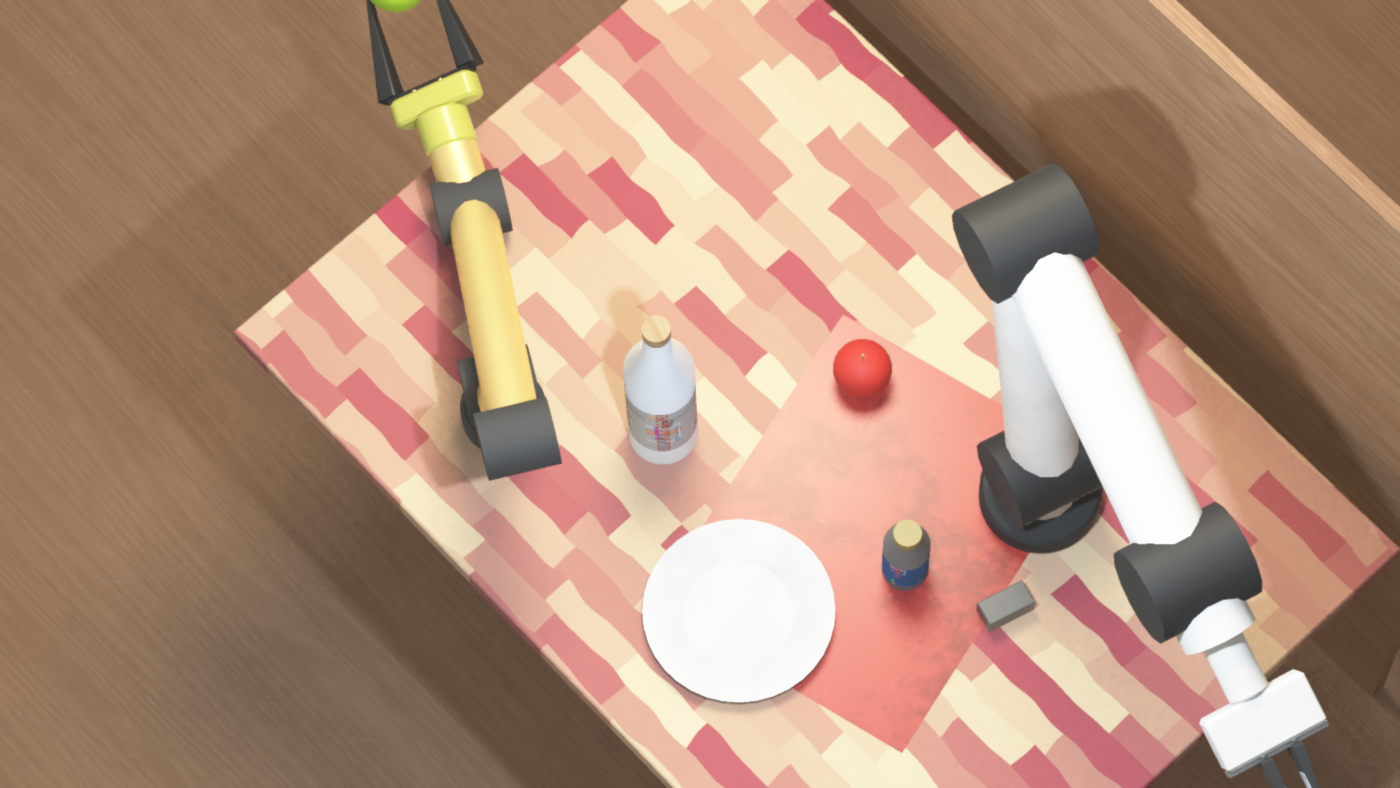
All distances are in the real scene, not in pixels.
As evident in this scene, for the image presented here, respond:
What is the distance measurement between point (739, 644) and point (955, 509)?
28.1 cm

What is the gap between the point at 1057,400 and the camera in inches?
184.55

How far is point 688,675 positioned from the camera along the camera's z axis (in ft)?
16.01

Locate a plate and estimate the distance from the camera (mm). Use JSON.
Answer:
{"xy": [738, 610], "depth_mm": 4915}

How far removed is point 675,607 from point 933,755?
1.052 feet

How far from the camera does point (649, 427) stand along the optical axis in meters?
4.88

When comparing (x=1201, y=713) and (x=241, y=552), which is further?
(x=241, y=552)

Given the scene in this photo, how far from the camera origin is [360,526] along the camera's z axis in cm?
562.6

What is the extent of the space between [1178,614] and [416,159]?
1699 mm

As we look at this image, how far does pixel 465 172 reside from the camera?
16.510 feet

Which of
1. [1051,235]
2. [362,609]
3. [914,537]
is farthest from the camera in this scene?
[362,609]

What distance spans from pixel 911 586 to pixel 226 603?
105.8cm

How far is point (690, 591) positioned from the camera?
492.4cm

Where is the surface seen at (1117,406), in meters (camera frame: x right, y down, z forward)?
(0.405, 0.012, 4.429)

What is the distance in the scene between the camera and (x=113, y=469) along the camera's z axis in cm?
565.9

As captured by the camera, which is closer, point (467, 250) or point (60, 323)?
point (467, 250)

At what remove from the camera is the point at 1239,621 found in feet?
14.53

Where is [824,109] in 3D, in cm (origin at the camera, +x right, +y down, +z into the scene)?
(14.0, -32.0, 513.3)
